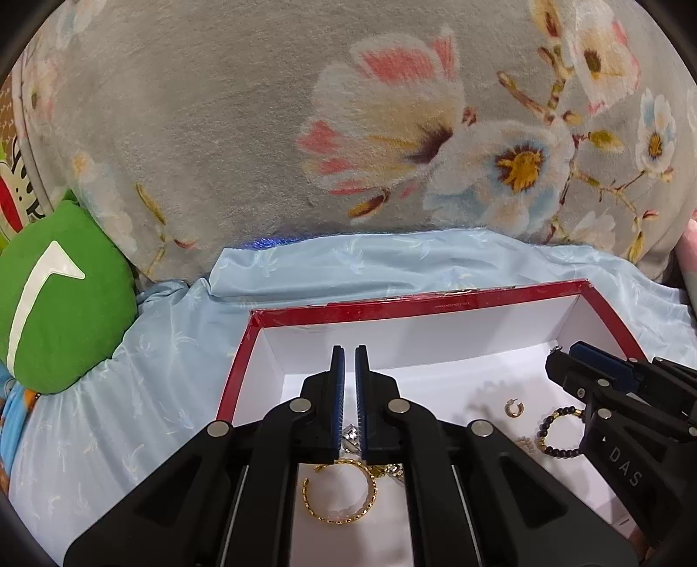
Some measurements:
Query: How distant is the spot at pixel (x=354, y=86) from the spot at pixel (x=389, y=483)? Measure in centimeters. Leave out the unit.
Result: 34.2
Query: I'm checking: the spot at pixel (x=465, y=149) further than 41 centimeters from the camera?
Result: nope
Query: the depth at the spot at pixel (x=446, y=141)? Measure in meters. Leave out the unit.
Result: 0.243
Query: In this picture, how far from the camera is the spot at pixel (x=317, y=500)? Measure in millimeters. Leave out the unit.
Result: 155
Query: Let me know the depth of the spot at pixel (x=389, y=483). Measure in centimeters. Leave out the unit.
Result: 16.3
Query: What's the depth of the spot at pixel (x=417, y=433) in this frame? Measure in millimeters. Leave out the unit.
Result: 65
